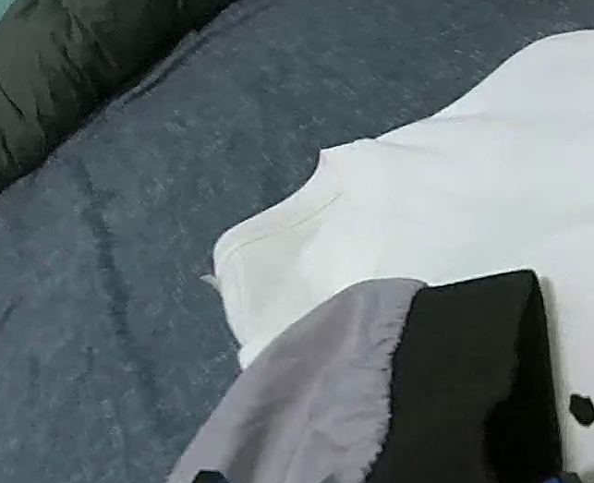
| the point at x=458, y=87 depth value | 383 mm |
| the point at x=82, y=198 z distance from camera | 607 mm |
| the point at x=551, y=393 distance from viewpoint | 129 mm |
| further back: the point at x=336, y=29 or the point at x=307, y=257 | the point at x=336, y=29 |
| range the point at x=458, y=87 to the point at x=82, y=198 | 421 mm |
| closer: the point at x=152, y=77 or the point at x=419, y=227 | the point at x=419, y=227 |
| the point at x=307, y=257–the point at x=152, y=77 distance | 542 mm |
